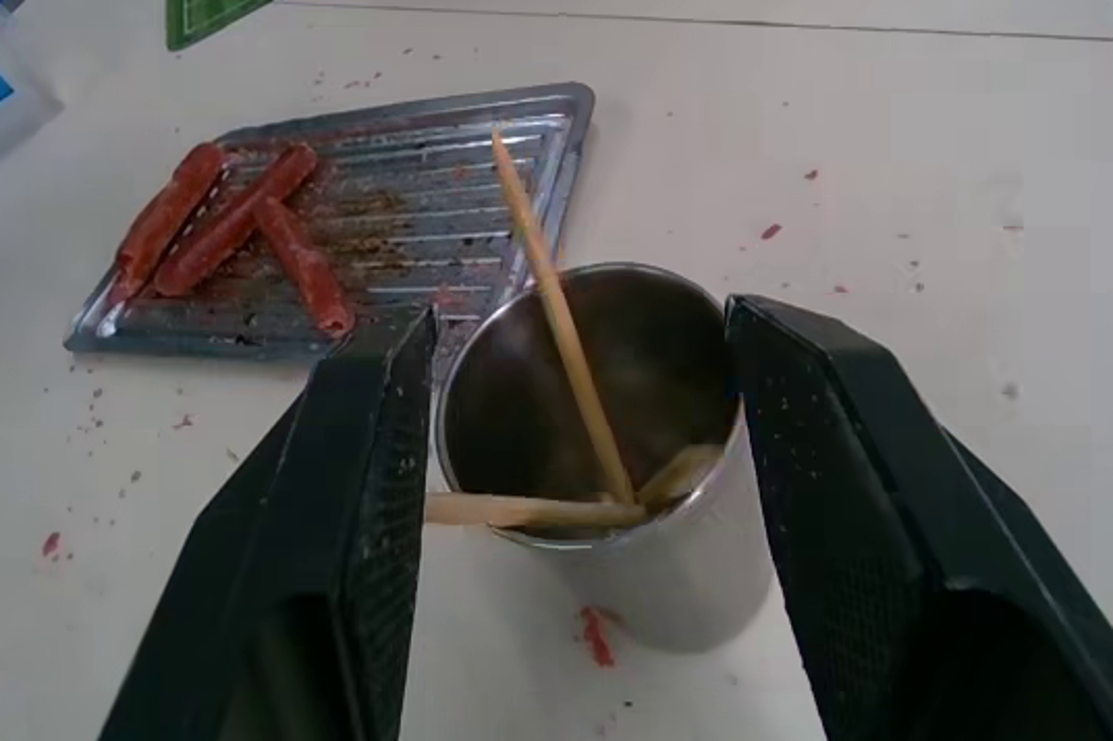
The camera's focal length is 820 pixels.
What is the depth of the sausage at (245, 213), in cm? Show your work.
True span ≈ 9.1 cm
Edges: (160, 293), (312, 151)
Span in the image = √((312 - 160)² + (293 - 151)²) = 208 px
Distance = focal length · true span / span in the image = 820 · 9.1 / 208 = 35.9 cm
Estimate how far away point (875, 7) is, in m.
0.333
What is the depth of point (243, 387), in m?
0.312
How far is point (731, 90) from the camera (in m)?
0.329
